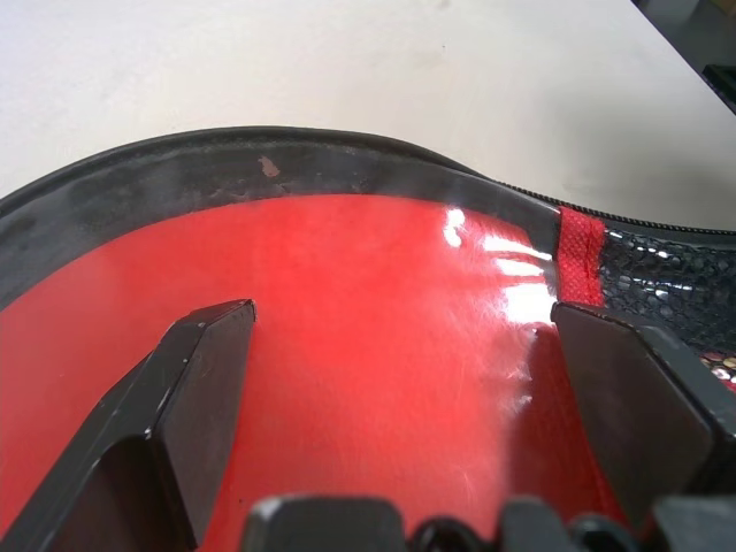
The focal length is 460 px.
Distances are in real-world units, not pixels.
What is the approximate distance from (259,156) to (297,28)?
6.23 inches

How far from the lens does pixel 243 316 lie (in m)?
0.096

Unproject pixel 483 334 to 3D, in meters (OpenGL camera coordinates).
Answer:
(0.028, -0.014, -0.110)

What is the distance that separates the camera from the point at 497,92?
21.5 cm

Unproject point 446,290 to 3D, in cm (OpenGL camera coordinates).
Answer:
(2.0, -0.4, -11.7)

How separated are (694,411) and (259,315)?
0.282ft

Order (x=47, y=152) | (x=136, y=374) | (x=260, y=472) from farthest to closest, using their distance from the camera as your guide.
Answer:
(x=47, y=152), (x=260, y=472), (x=136, y=374)

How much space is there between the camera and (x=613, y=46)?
258mm

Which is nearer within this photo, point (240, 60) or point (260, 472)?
point (260, 472)

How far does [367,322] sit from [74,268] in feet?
0.242

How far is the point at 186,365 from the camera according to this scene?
0.067 meters

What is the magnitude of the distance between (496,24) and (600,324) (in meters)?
0.243

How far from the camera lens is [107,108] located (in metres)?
0.196

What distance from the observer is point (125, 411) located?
0.061 meters

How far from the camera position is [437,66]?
0.231 m

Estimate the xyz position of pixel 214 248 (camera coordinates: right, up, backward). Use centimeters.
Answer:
(-4.0, 0.7, -12.1)

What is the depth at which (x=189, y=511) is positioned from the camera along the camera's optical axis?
0.209 feet

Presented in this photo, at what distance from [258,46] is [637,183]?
193 mm

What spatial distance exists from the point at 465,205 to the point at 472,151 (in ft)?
0.195

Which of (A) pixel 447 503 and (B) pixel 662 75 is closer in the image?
(A) pixel 447 503

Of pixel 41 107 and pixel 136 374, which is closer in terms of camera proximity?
pixel 136 374

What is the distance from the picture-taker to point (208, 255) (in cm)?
11.9

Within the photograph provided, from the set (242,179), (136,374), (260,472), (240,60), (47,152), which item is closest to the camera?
(136,374)
